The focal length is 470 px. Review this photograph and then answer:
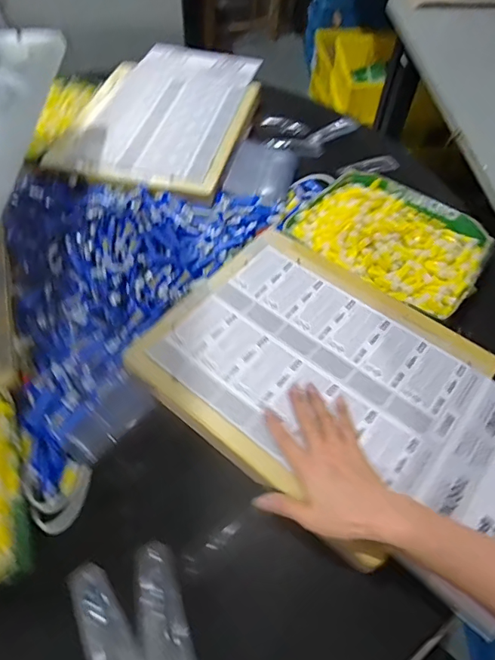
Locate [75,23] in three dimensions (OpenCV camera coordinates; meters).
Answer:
(-0.851, -1.510, 2.242)

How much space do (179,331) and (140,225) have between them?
0.200 metres

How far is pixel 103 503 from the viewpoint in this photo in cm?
48.8

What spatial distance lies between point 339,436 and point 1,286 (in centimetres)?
46.2

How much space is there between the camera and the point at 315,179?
82.8cm

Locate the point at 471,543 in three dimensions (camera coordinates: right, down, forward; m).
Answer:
(0.181, 0.173, 0.395)

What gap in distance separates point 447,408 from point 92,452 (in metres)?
0.392

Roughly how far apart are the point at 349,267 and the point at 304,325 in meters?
0.136

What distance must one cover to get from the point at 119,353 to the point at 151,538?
209 millimetres

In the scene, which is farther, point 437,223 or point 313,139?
point 313,139

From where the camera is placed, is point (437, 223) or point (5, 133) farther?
point (437, 223)

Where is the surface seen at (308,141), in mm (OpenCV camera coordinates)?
(117, -368, 916)

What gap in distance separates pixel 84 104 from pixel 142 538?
78.5cm

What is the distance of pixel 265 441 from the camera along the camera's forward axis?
49.4 cm

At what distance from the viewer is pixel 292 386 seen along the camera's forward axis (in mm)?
529

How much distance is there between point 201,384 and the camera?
0.530m

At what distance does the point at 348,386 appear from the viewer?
54.2 centimetres

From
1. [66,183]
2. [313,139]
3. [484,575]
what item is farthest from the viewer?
[313,139]

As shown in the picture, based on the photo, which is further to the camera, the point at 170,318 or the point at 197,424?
the point at 170,318

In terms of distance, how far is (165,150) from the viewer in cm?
79.9

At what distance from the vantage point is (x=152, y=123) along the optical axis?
2.791 ft

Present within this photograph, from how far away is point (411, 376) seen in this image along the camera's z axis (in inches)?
21.89

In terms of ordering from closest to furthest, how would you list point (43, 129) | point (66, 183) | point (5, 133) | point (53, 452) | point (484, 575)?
point (484, 575) → point (53, 452) → point (5, 133) → point (66, 183) → point (43, 129)
